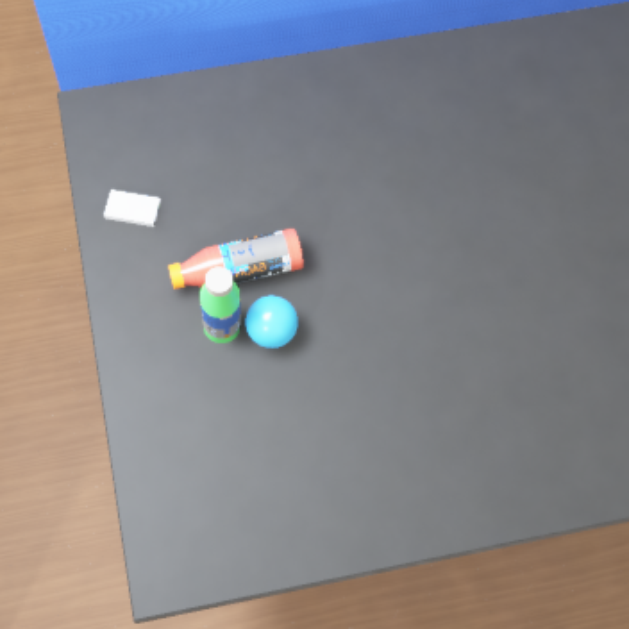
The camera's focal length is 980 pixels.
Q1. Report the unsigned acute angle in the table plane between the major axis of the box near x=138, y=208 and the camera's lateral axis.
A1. 9°.

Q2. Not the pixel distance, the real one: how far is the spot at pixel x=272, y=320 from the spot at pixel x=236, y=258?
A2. 95mm.

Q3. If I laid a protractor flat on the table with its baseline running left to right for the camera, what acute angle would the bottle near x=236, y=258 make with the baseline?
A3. 16°.

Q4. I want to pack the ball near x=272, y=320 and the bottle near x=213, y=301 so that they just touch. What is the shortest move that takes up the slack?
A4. 7mm.

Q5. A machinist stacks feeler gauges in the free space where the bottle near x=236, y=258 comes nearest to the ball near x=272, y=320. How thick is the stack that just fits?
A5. 32mm.

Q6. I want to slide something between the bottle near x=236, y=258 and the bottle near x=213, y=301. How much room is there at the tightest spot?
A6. 19mm.

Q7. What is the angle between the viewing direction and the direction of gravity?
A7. 23°.

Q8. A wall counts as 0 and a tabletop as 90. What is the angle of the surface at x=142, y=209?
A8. 89°.

